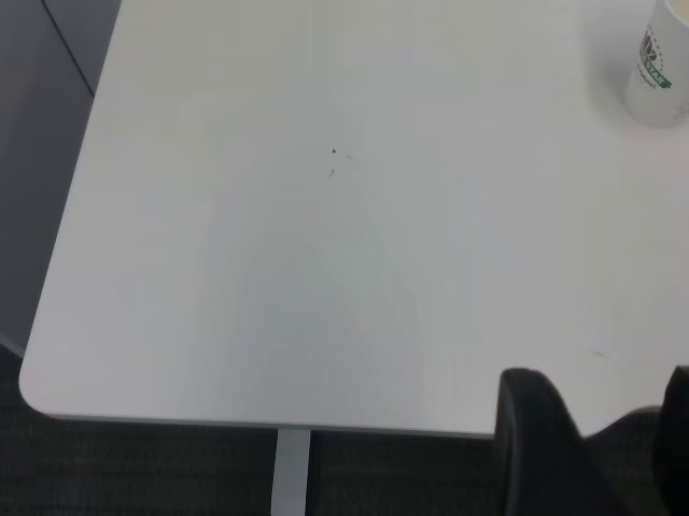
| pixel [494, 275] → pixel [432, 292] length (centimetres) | 5.0 |
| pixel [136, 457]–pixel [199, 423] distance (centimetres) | 90.6 |
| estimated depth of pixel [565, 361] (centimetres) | 47.5 |
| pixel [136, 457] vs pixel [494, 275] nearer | pixel [494, 275] |
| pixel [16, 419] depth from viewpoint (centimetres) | 131.7 |
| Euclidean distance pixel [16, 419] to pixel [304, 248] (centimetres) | 106.2 |
